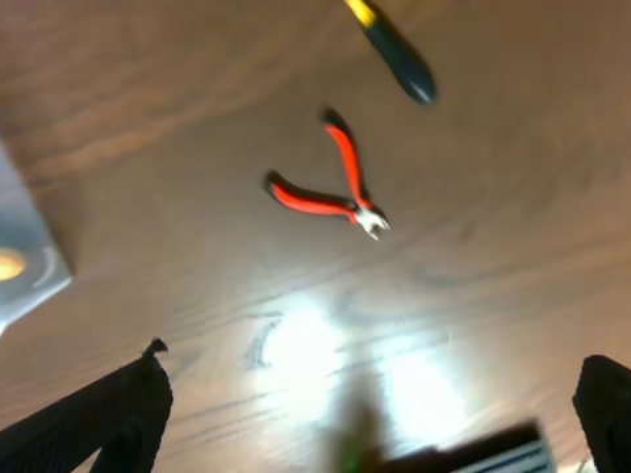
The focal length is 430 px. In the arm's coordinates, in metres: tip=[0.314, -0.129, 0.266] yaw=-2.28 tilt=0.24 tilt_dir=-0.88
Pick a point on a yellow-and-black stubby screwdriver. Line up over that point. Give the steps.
Yellow-and-black stubby screwdriver: pixel (409, 70)
Where the gripper would land: (357, 214)
Offset right in the picture ≈ 0.038 m
Offset up in the picture ≈ 0.113 m
Picture right, in the arm's axes = (cos(yaw), sin(yaw)) = (cos(-2.28), sin(-2.28)) = (-0.651, -0.759)
Picture up, in the arm's axes = (-sin(yaw), cos(yaw)) = (0.759, -0.651)
Move = offset right × picture right + offset up × picture up = 0.038 × (-0.651, -0.759) + 0.113 × (0.759, -0.651) = (0.061, -0.102) m
Goal = tip + move = (0.314, -0.129) + (0.061, -0.102) = (0.375, -0.231) m
Distance to move = √(0.061² + (-0.102)²) = 0.119 m
Already lined up (within 0.02 m)? 0.119 ≥ 0.02, so no
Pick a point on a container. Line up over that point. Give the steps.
Container: pixel (9, 267)
Where the gripper would land: (357, 214)
Offset right in the picture ≈ -0.299 m
Offset up in the picture ≈ -0.047 m
Picture right, in the arm's axes = (cos(yaw), sin(yaw)) = (cos(-2.28), sin(-2.28)) = (-0.651, -0.759)
Picture up, in the arm's axes = (-sin(yaw), cos(yaw)) = (0.759, -0.651)
Move = offset right × picture right + offset up × picture up = -0.299 × (-0.651, -0.759) + (-0.047) × (0.759, -0.651) = (0.159, 0.258) m
Goal = tip + move = (0.314, -0.129) + (0.159, 0.258) = (0.473, 0.129) m
Distance to move = √(0.159² + 0.258²) = 0.303 m
Already lined up (within 0.02 m)? 0.303 ≥ 0.02, so no
